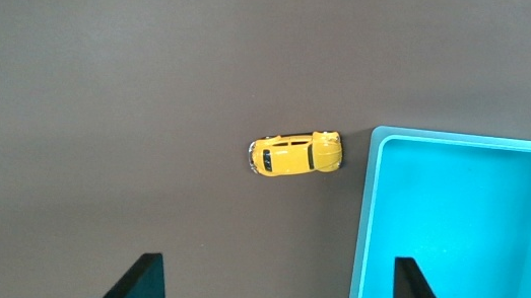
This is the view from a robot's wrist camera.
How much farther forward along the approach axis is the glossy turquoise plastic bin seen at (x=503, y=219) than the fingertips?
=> 31.6 centimeters
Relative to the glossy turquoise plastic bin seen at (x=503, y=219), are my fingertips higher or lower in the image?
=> lower
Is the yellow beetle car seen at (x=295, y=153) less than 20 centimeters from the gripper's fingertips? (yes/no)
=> no
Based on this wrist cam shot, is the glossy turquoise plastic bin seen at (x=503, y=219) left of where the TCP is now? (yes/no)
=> no
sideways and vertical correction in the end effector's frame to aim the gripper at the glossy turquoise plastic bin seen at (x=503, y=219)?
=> right 26.0 centimeters, down 10.1 centimeters
